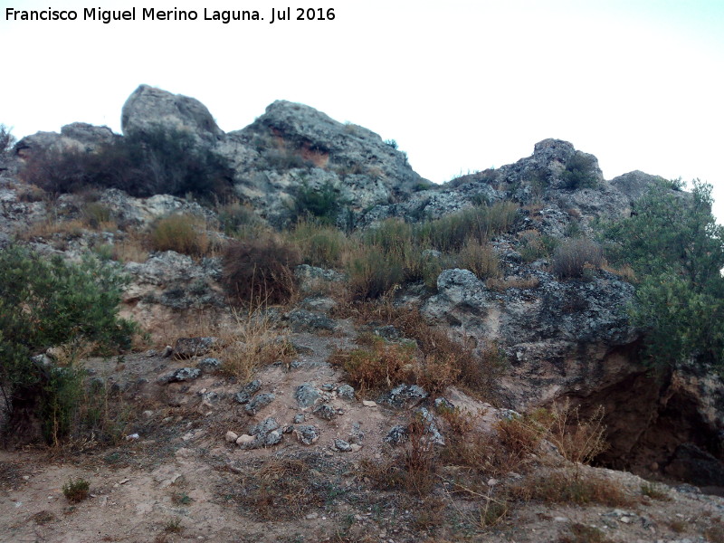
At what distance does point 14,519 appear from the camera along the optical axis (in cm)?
336

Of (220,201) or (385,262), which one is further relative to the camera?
(220,201)

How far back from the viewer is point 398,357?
18.0ft

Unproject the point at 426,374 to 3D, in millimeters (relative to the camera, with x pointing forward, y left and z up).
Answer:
(5355, -723, -1148)

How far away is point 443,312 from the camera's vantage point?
7.19 metres

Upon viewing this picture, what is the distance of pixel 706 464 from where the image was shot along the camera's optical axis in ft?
18.9

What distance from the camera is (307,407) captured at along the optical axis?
16.5 ft

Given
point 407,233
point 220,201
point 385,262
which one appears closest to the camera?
point 385,262

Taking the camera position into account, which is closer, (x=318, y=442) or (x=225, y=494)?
(x=225, y=494)

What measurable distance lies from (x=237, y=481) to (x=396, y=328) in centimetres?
337

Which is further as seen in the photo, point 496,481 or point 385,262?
point 385,262

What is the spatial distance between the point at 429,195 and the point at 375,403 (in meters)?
8.70

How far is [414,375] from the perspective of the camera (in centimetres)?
541

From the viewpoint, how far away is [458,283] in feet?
24.5

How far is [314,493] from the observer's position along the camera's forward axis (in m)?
3.89

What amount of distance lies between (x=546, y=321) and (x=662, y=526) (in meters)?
3.66

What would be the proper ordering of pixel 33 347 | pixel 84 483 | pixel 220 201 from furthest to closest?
pixel 220 201
pixel 33 347
pixel 84 483

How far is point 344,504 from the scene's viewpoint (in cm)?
377

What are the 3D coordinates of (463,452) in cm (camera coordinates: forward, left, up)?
(430, -91, -162)

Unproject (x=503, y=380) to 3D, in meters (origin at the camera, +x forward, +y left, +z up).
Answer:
(6.34, -1.88, -1.44)

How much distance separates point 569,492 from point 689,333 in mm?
2482

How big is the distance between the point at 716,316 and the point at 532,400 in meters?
2.26

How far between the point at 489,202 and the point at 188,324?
7528 millimetres
